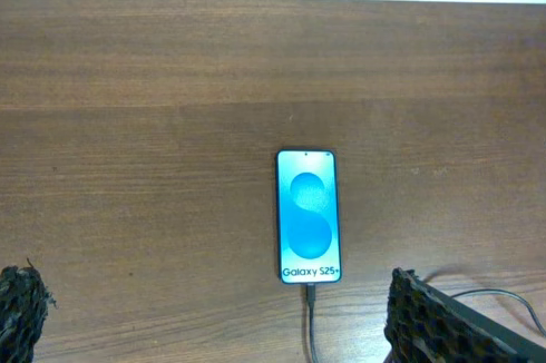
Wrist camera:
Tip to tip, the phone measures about 15.7 cm.
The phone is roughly 7.5 cm across.
